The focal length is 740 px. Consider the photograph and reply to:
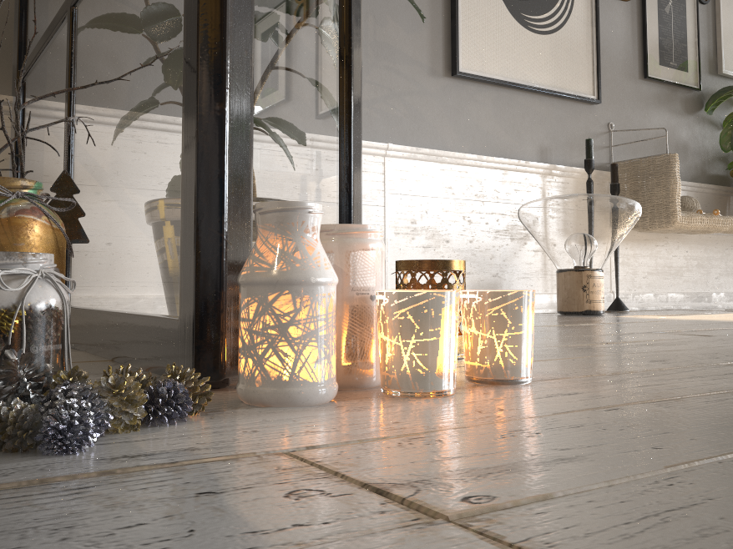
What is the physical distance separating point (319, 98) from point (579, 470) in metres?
0.81

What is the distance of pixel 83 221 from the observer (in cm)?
122

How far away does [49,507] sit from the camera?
0.34m

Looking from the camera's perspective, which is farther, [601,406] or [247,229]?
[247,229]

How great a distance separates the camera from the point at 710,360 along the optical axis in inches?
41.6

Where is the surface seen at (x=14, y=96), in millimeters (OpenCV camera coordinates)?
(-901, -456, 1846)

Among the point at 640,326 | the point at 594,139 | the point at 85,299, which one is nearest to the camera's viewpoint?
the point at 85,299

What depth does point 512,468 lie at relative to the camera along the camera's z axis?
0.42 meters

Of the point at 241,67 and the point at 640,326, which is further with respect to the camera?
the point at 640,326

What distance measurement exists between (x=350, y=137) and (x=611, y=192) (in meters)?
2.08

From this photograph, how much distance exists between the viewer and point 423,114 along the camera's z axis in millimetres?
2655

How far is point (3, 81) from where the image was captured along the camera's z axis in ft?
6.17

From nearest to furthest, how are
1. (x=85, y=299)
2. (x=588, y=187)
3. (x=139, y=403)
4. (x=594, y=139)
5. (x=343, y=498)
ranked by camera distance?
(x=343, y=498) → (x=139, y=403) → (x=85, y=299) → (x=588, y=187) → (x=594, y=139)

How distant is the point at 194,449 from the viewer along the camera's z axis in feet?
1.53

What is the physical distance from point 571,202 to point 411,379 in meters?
1.99

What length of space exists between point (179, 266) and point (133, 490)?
45 cm

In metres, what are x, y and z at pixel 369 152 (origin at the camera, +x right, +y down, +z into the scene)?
(0.01, -0.42, 2.50)

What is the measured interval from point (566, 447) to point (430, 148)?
226 cm

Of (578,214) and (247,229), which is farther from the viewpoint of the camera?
(578,214)

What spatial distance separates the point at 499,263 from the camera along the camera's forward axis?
2845 mm

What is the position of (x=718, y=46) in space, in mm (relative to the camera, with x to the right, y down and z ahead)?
(1756, -1141, 3684)

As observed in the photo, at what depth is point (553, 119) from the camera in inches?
119

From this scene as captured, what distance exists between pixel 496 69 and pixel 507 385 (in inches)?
89.5
